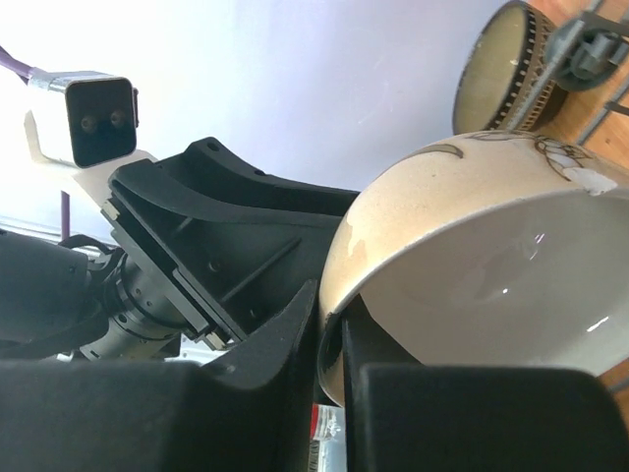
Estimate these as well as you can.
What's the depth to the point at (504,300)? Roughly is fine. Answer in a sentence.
The point at (504,300) has a depth from the camera of 180 mm.
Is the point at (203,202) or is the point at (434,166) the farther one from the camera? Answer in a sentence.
Seen from the camera, of the point at (203,202) and the point at (434,166) the further one is the point at (203,202).
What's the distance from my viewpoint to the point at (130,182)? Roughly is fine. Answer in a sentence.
From the look of it, the point at (130,182) is 195 mm from the camera.
